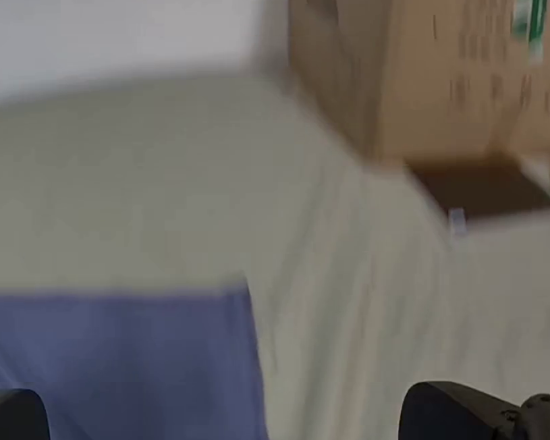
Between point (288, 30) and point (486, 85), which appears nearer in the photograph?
point (486, 85)

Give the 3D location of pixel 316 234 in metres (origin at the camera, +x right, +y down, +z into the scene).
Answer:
(0.058, 0.020, 0.531)

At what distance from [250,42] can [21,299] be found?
93.2 centimetres

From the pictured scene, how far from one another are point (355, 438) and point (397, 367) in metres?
0.093

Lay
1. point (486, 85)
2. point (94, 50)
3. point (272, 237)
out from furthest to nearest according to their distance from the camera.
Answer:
point (94, 50), point (486, 85), point (272, 237)

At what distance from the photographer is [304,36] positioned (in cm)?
85.6

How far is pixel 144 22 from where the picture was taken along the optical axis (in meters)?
0.930

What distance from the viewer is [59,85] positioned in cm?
96.5

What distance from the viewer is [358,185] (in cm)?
62.9

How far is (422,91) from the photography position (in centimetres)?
57.1

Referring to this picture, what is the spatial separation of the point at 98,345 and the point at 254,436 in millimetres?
191

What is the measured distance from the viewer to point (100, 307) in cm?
41.2

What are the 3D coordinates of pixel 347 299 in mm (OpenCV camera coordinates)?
(87, 94, 445)

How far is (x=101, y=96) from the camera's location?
927 millimetres

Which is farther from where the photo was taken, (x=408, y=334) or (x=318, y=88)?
(x=318, y=88)

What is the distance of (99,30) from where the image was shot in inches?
35.60

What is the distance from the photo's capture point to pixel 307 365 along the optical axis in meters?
0.378

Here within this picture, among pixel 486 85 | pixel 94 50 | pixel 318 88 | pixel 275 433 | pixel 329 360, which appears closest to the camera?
pixel 275 433

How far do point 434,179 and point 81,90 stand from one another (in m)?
0.961

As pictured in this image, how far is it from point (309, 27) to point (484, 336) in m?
0.723

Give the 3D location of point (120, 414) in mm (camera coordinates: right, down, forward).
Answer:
(-143, 188, 316)

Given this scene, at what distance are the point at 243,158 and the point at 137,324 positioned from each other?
0.374m

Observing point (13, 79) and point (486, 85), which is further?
point (13, 79)
